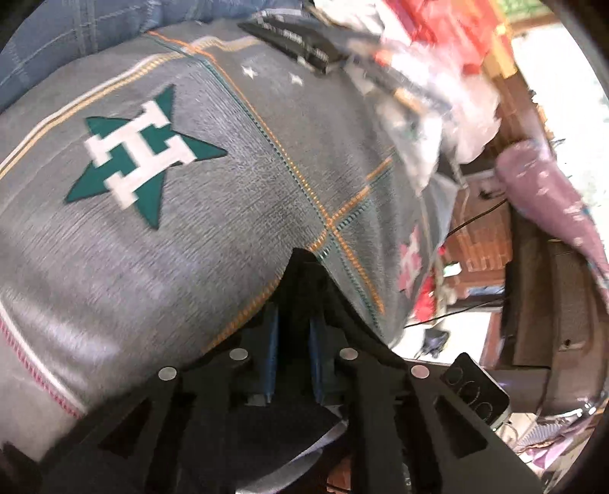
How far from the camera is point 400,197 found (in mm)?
256

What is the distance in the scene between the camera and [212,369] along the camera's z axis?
0.228ft

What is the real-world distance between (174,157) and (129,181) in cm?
3.2

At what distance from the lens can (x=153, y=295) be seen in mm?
111

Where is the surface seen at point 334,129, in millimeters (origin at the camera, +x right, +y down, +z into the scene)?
(39, -115, 202)

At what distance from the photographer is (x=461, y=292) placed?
137.3 centimetres

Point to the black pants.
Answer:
(303, 281)

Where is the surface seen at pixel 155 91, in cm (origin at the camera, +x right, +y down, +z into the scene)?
(-10.1, -11.6, 12.0)

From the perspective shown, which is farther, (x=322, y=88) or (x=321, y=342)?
(x=322, y=88)

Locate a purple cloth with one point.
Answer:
(552, 205)

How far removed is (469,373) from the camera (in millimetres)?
130

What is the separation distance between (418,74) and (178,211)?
0.34m

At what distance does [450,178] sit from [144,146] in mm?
449

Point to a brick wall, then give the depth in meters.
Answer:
(483, 236), 0.979 meters

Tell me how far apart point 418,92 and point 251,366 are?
345mm

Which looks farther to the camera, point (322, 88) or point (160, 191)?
point (322, 88)

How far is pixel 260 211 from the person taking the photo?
0.15m

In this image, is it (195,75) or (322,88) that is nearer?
(195,75)

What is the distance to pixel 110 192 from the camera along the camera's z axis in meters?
0.10

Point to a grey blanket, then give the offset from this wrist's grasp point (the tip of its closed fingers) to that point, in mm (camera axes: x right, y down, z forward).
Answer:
[190,236], offset (-59, -43, -3)

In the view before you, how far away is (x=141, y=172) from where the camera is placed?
113 millimetres
